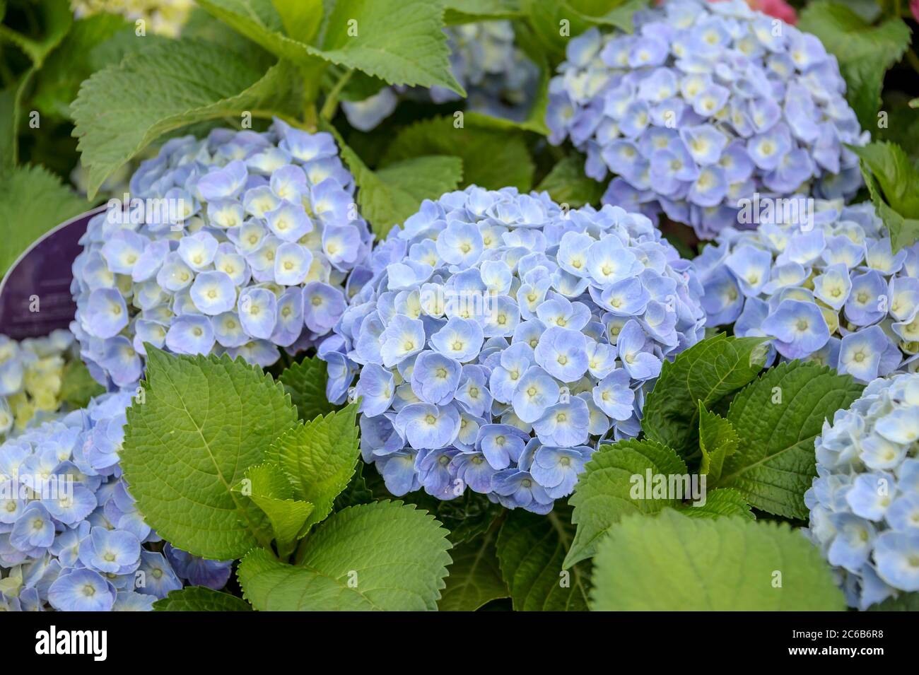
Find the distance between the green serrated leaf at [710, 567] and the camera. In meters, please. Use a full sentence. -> The image puts the green serrated leaf at [710, 567] at a depth of 0.62m.
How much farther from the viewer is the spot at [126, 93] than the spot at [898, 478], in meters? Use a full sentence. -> Along the optical axis, the spot at [126, 93] is offset behind the spot at [898, 478] by 0.19m.
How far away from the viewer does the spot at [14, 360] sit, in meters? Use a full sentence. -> The camera is separated from the spot at [14, 360] by 0.84m.
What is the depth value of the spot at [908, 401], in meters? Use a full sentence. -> The distance from the camera to the spot at [908, 401] is 0.65m.
